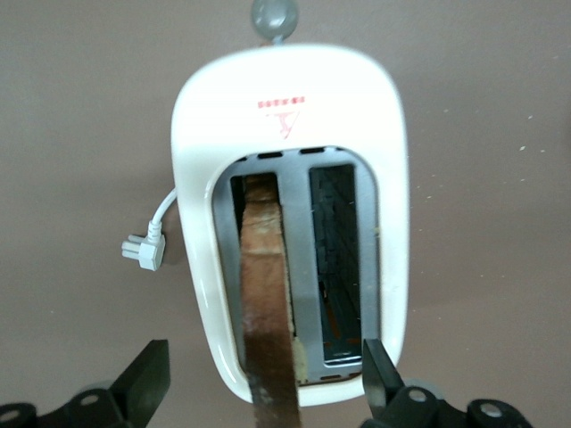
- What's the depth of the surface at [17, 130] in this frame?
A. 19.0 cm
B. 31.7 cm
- B
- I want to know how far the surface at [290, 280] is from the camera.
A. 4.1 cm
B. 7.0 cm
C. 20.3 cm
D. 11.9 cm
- C
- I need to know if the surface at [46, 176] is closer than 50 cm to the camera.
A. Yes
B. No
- A
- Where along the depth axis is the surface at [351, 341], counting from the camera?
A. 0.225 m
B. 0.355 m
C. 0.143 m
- A
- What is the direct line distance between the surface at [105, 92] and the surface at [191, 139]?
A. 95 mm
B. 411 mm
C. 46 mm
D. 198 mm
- D
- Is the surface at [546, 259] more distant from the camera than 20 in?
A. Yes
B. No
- B
